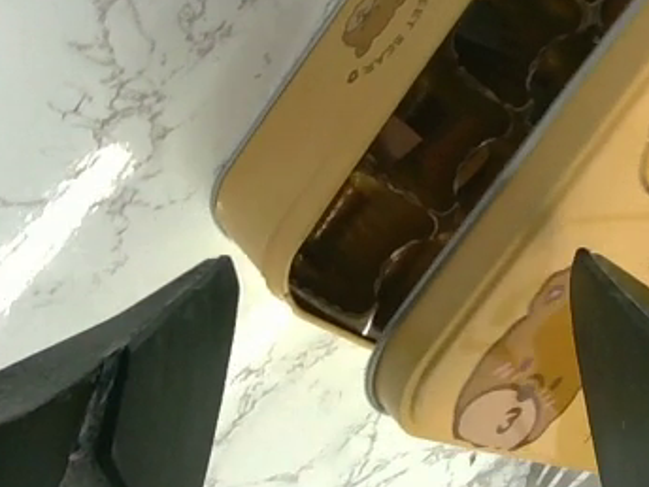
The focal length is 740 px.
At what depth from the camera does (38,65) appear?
0.712 ft

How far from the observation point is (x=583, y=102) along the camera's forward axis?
0.15 metres

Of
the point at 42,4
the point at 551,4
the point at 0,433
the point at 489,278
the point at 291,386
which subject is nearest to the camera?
the point at 0,433

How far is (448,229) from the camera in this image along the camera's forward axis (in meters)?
0.24

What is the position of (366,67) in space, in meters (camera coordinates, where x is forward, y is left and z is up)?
(0.226, -0.013, 0.055)

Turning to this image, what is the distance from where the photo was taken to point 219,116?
25.0 centimetres

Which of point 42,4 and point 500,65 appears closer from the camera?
point 42,4

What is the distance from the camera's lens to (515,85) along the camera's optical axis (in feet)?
0.79

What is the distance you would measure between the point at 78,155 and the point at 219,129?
45 mm

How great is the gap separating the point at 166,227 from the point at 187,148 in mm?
29

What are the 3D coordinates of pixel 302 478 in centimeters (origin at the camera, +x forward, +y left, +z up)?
(34.9, 0.9, -10.6)

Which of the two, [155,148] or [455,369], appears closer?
[455,369]

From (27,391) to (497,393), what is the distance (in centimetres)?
12.3

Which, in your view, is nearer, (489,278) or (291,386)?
(489,278)

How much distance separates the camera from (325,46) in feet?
0.80

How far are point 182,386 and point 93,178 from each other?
0.14m

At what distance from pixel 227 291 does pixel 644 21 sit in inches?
4.04

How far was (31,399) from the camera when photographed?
0.276ft

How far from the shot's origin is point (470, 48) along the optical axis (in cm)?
24.2

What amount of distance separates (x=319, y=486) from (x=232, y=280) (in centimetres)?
23.2

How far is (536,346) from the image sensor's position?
0.590ft

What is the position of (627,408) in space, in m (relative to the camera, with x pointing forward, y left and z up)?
(0.110, -0.046, -0.025)

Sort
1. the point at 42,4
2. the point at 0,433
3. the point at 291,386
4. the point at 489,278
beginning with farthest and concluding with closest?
the point at 291,386 > the point at 42,4 > the point at 489,278 > the point at 0,433
